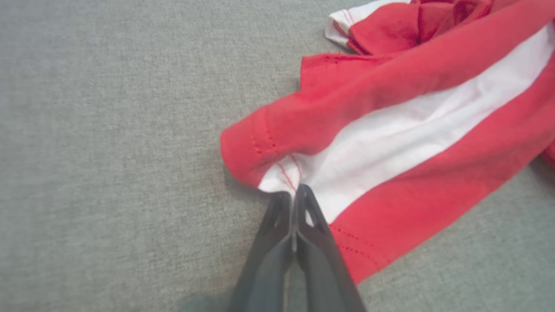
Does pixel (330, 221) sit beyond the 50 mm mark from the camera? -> Yes
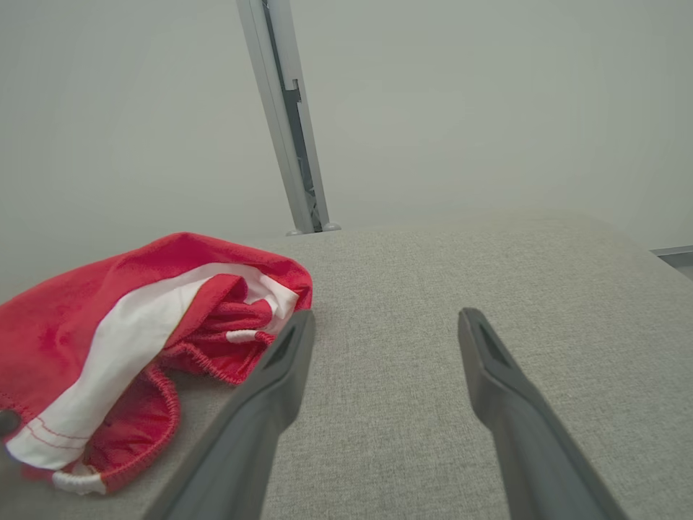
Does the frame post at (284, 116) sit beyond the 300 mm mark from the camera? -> Yes
